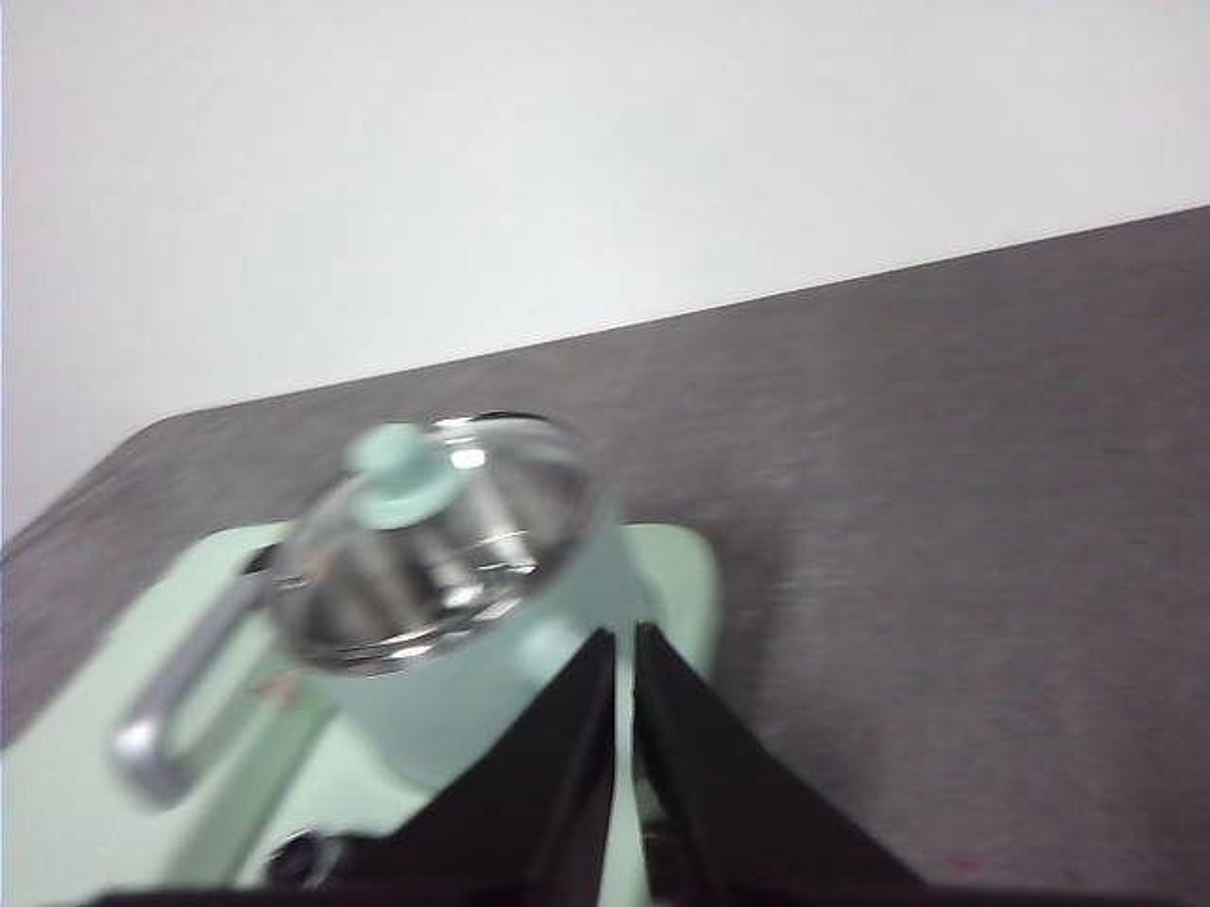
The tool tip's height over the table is 0.246 metres.
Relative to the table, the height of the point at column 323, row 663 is 0.139 metres.
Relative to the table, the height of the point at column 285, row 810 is 0.055 metres.
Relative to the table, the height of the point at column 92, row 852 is 0.087 metres.
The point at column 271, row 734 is 0.076 metres above the table.
